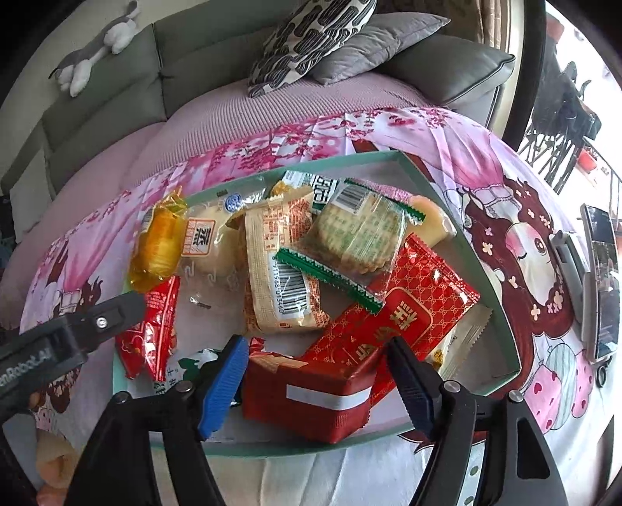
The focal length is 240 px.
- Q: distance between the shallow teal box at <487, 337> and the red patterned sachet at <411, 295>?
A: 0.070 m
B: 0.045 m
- A: 0.070 m
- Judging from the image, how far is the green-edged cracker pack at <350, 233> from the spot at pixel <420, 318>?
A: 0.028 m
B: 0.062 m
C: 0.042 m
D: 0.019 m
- B: 0.062 m
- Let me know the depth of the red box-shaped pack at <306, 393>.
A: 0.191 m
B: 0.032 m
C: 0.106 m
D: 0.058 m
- C: 0.106 m
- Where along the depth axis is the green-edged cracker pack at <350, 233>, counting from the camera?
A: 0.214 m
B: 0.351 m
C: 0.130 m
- C: 0.130 m
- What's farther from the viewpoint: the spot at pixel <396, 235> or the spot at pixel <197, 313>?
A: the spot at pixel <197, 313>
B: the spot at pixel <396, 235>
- A: the spot at pixel <197, 313>
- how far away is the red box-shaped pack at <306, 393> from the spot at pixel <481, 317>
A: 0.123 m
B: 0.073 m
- A: 0.123 m
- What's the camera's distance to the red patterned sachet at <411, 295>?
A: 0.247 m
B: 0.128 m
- B: 0.128 m
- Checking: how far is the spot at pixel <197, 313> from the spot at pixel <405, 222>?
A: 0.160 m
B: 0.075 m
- A: 0.160 m
